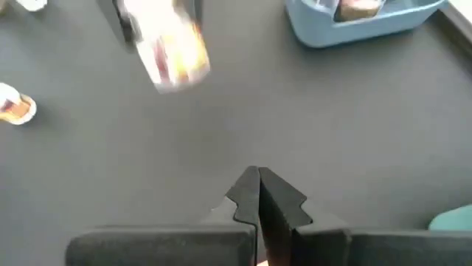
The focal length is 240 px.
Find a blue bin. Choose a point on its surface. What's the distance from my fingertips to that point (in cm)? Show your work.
Where the fingertips would meet: pixel (260, 174), depth ≈ 10.9 cm
Blue bin: pixel (321, 32), depth ≈ 29.7 cm
Ahead = object depth - fingertip depth = 29.7 - 10.9 = 18.8 cm
Right of the fingertips ≈ 9.6 cm
Down from the fingertips ≈ -14.5 cm
Distance = sqrt(ahead^2 + right^2 + down^2) = sqrt(18.8^2 + 9.6^2 + (-14.5)^2) = 25.6 cm
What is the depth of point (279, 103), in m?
0.309
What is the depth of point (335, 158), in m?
0.277
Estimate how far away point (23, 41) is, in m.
0.378
